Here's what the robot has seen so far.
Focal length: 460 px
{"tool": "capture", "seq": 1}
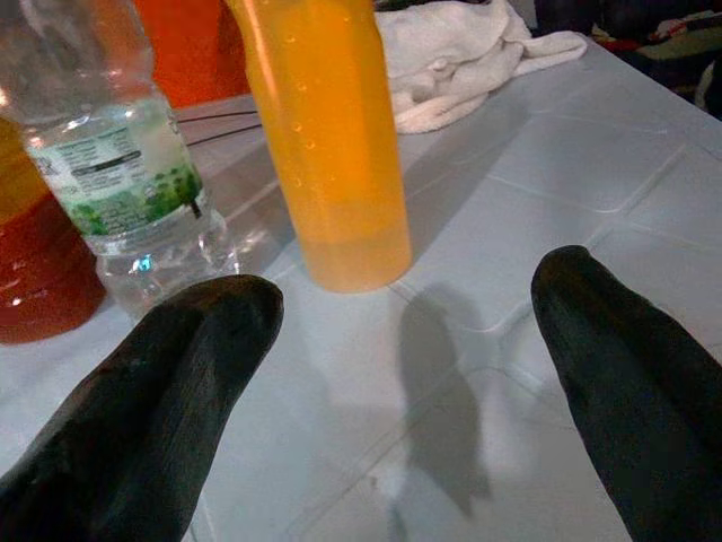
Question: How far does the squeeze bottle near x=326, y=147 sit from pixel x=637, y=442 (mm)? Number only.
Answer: 136

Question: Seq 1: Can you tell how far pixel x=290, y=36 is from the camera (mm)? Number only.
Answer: 150

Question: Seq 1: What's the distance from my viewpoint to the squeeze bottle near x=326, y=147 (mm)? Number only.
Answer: 170

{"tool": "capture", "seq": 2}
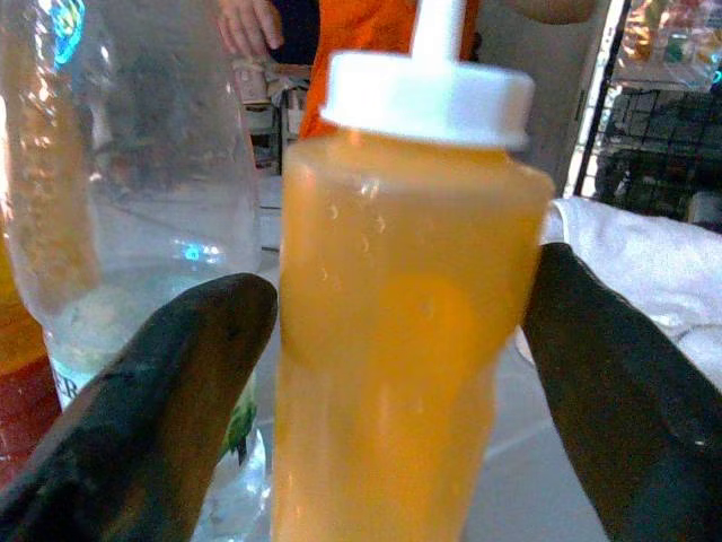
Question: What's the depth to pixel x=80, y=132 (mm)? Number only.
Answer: 101

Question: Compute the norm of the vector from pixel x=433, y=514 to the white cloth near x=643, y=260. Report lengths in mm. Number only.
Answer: 315

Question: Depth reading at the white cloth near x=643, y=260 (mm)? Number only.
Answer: 337

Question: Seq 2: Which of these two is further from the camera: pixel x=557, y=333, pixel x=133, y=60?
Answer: pixel x=133, y=60

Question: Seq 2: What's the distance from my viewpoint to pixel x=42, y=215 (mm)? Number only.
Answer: 104

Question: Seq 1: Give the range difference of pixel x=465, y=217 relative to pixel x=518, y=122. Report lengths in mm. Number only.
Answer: -97

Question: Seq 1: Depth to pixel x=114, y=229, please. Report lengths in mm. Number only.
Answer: 179

